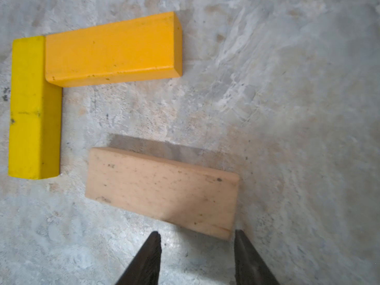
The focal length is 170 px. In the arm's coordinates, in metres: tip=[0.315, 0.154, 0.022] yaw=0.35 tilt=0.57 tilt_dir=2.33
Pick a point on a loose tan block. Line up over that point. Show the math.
Loose tan block: at (163, 189)
Where the gripper would land: (201, 228)
Gap right in the image: about -0.017 m
Gap up in the image: about 0.024 m
Image right, in the arm's axes = (cos(yaw), sin(yaw)) = (cos(0.35), sin(0.35)) = (0.939, 0.343)
Image up, in the arm's axes = (-sin(yaw), cos(yaw)) = (-0.343, 0.939)
Move = gap right * image right + gap up * image up = -0.017 * (0.939, 0.343) + 0.024 * (-0.343, 0.939) = (-0.024, 0.017) m
Target = tip + move = (0.315, 0.154) + (-0.024, 0.017) = (0.291, 0.171) m
Distance to move = sqrt((-0.024)^2 + 0.017^2) = 0.029 m
Already lined up (within 0.02 m)? 0.029 >= 0.02, so no
